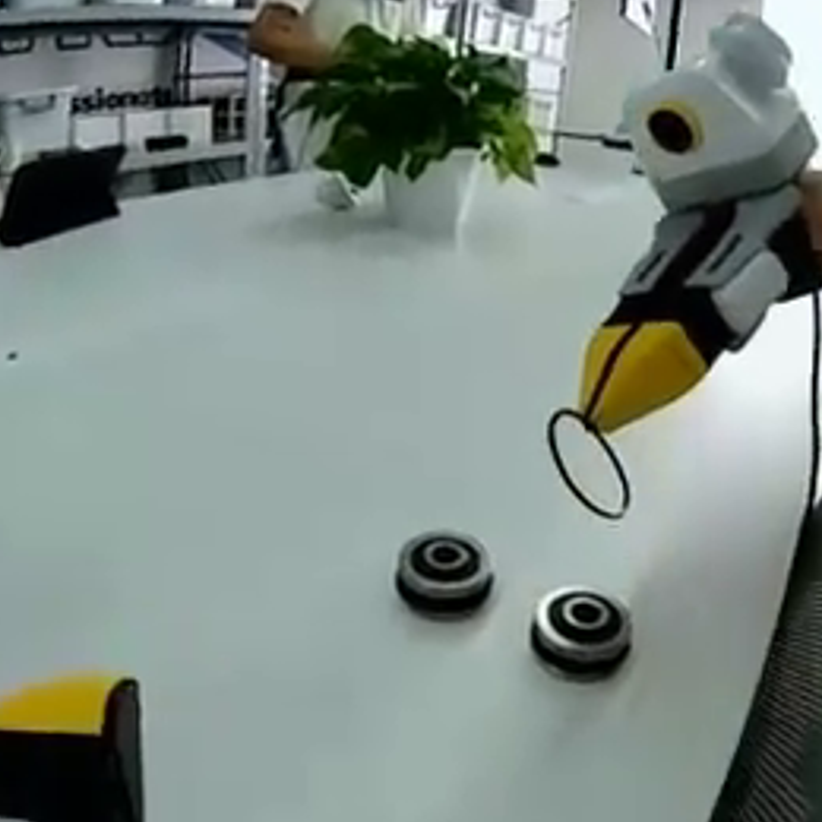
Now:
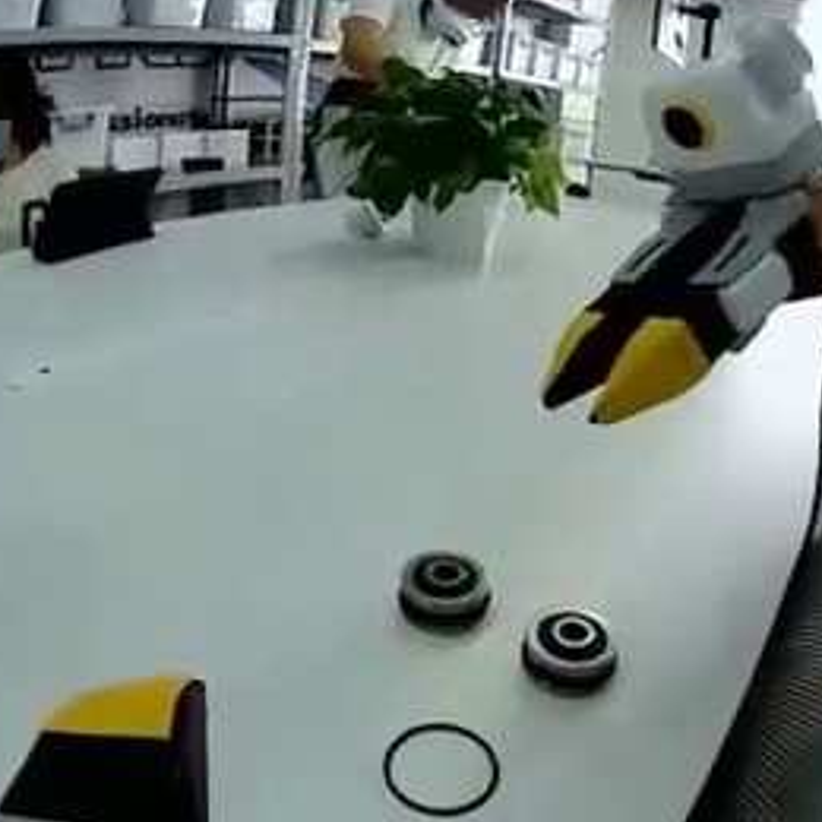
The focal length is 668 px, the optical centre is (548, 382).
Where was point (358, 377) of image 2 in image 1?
[338, 354]
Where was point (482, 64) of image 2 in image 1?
[447, 35]
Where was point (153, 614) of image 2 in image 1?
[140, 615]
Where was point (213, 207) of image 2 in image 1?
[177, 184]
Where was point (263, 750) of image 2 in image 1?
[268, 757]
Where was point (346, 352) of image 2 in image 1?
[323, 328]
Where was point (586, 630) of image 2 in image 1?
[598, 611]
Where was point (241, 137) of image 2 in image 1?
[204, 113]
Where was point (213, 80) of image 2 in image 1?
[175, 57]
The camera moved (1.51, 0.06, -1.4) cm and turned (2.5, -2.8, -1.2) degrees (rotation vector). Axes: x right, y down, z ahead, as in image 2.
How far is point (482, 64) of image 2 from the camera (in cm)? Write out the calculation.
Same point in image 1: (447, 35)
Lens distortion: too large to triangulate
Depth by eye ~ 367.2 cm
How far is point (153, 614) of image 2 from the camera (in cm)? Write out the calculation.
Same point in image 1: (140, 615)
Lens distortion: too large to triangulate
Depth by eye ~ 26.6 cm
